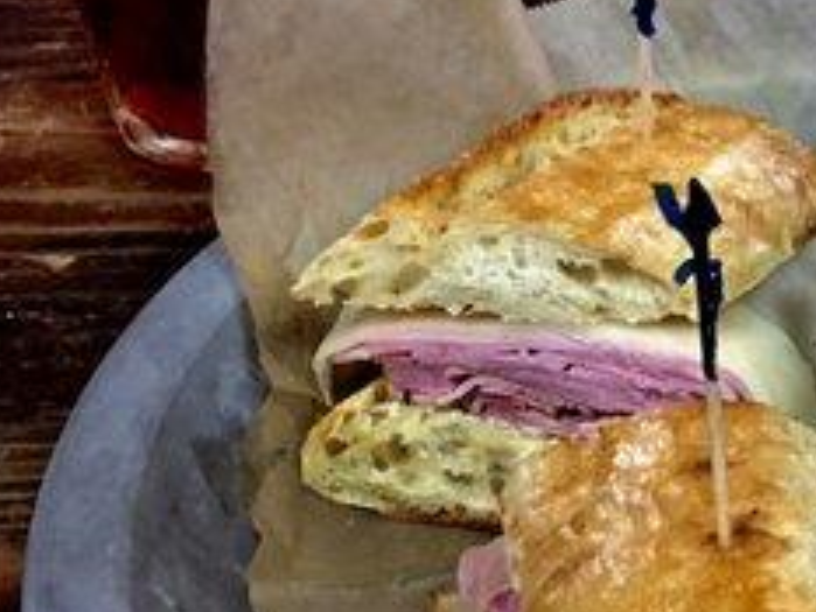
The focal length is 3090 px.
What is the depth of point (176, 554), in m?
0.584
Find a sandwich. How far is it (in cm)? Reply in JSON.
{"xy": [548, 295], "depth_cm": 62.2}
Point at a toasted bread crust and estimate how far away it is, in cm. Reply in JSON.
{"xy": [604, 197], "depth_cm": 62.4}
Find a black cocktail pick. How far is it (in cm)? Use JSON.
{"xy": [709, 319], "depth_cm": 53.8}
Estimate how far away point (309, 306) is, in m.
0.641
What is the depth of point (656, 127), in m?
0.645
